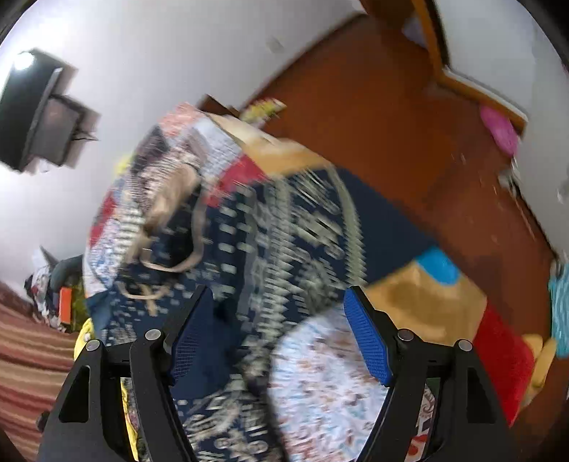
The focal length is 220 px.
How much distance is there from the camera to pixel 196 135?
1.638 feet

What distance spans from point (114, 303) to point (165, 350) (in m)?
0.41

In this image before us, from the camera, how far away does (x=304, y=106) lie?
107.9 cm

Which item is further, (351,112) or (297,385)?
(351,112)

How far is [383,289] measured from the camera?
6.30 inches

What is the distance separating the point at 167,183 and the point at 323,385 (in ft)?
1.65

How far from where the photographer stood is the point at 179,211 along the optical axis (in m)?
0.30

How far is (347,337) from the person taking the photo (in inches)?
5.61

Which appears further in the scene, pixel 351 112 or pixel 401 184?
pixel 351 112

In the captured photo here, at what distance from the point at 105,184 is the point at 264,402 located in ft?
5.29

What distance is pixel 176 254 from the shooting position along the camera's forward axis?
25.7 cm

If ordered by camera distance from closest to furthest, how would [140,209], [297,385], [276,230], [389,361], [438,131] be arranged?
[389,361]
[297,385]
[276,230]
[140,209]
[438,131]

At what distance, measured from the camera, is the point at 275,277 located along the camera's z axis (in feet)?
0.62

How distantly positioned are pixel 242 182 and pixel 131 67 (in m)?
1.27

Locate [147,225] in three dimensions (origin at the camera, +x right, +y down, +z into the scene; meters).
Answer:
(-0.231, -0.010, 0.328)

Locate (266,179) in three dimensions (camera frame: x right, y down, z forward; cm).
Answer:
(-2.1, -6.0, 25.2)

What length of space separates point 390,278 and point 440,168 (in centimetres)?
67.4

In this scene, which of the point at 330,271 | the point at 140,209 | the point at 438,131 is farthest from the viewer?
the point at 438,131

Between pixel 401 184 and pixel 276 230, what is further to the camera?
pixel 401 184

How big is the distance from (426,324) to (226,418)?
184mm

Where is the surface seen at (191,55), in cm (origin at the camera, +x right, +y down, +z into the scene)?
(-52.7, -103.3, 91.8)

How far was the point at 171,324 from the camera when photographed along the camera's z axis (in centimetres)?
7.4

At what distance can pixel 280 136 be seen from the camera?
109.5 centimetres
